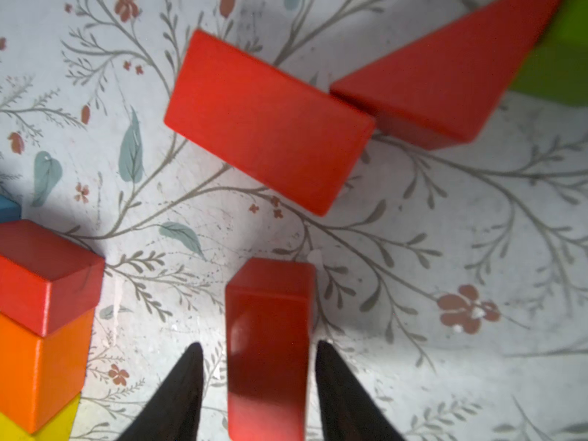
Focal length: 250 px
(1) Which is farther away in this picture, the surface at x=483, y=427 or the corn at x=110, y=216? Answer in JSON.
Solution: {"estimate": null}
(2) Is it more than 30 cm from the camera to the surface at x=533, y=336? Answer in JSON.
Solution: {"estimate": false}
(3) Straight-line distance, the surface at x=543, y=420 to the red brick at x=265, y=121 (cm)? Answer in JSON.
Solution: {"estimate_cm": 14}
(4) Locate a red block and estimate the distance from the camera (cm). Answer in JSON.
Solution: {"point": [269, 343], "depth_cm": 8}
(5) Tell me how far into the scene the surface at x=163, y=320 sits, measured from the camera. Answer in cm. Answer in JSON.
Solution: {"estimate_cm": 13}
